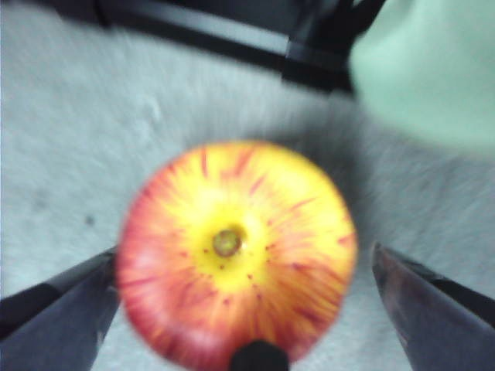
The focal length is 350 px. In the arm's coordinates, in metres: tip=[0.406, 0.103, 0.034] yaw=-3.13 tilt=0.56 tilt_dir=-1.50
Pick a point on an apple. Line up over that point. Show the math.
Apple: pixel (236, 248)
Spot straight below the gripper: (253, 251)
Offset right in the picture ≈ -0.004 m
Offset up in the picture ≈ 0.000 m
Picture right, in the arm's axes = (cos(yaw), sin(yaw)) = (cos(-3.13), sin(-3.13)) = (-1.000, -0.012)
Picture up, in the arm's axes = (-sin(yaw), cos(yaw)) = (0.012, -1.000)
Move = offset right × picture right + offset up × picture up = -0.004 × (-1.000, -0.012) + 0.000 × (0.012, -1.000) = (0.004, 0.000) m
New position = tip + move = (0.406, 0.103) + (0.004, 0.000) = (0.410, 0.103) m
Length of the move = √(0.004² + 0.000²) = 0.004 m
Lined up already (within 0.02 m)? 0.004 < 0.02, so yes
